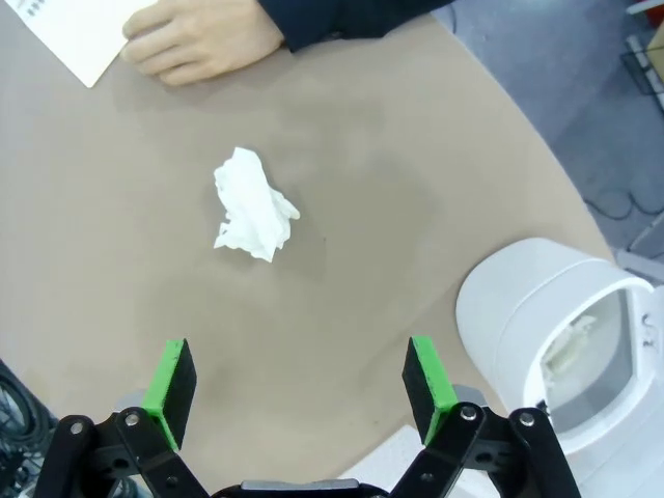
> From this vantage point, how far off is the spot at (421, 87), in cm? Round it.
28 cm.
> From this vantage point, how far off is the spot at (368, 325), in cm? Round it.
33 cm.
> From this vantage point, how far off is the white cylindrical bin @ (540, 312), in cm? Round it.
21 cm.
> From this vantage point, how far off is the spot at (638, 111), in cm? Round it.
114 cm.
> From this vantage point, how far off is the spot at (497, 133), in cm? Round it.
30 cm.
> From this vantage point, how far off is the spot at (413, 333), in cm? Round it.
34 cm.
